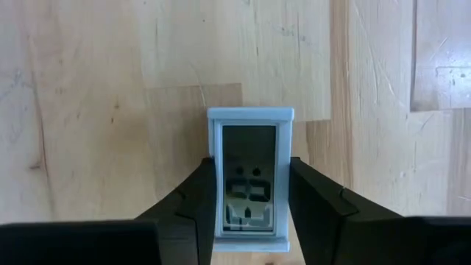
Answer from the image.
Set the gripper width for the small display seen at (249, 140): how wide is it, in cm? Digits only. 2.3
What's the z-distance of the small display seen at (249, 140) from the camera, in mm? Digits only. 104
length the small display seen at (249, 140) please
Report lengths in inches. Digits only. 1.9
